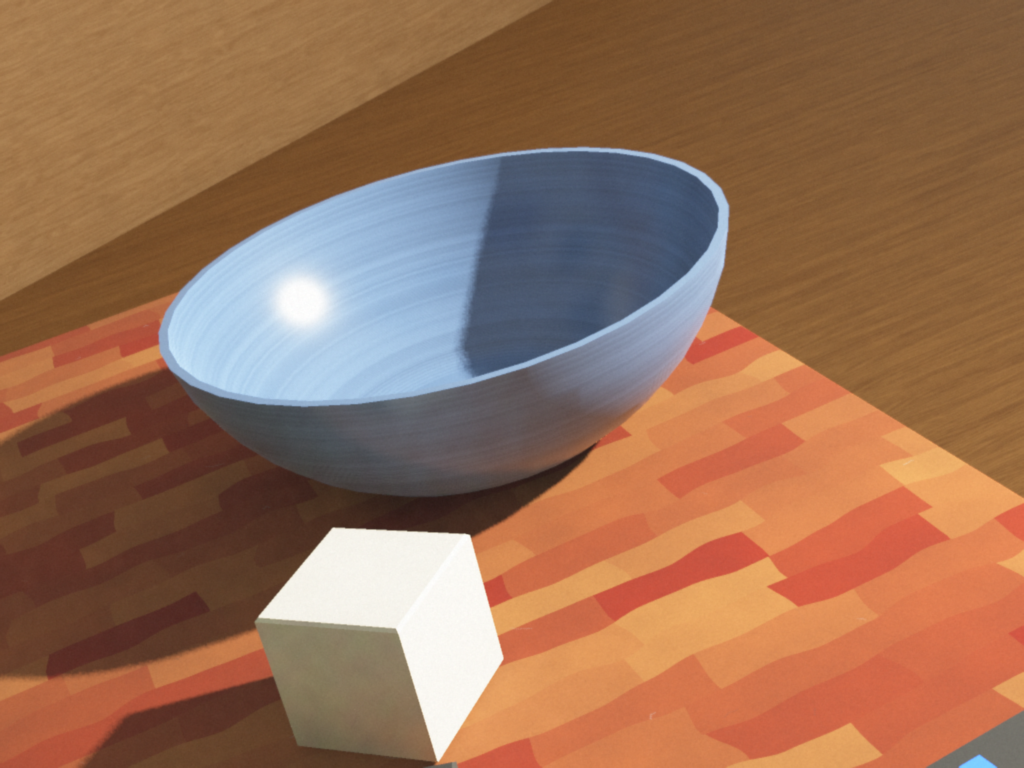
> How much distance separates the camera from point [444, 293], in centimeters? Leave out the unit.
60.9
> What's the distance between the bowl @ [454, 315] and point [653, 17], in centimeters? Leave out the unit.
384.0
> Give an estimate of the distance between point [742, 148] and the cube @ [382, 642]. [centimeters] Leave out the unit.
304.2
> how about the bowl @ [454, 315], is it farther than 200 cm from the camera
no
